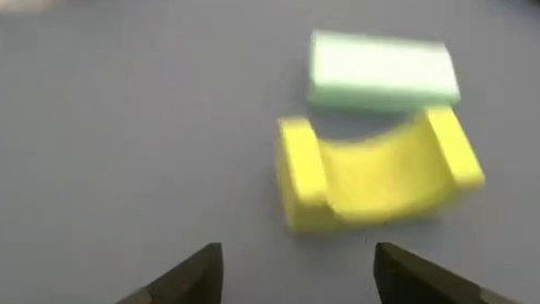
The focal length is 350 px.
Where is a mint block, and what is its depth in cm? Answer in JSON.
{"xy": [381, 65], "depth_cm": 14.2}
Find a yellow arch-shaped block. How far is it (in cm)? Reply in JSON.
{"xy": [376, 174], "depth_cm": 12.0}
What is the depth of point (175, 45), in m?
0.165
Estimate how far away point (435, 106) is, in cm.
14.4
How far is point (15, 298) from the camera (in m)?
0.111
